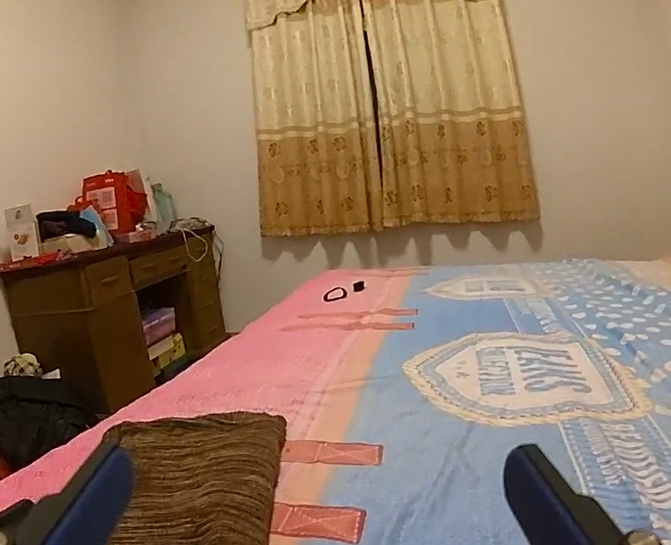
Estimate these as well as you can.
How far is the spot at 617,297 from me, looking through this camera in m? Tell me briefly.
0.85 m from the camera.
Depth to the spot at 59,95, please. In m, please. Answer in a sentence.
The camera is 1.91 m from the spot at 59,95.
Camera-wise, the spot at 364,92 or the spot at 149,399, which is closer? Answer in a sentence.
That would be the spot at 149,399.
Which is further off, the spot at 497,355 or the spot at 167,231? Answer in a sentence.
The farther one is the spot at 167,231.
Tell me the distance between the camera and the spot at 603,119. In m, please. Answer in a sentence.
Its depth is about 1.86 m.
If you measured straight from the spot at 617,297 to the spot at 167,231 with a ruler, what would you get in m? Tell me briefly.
~1.93 m
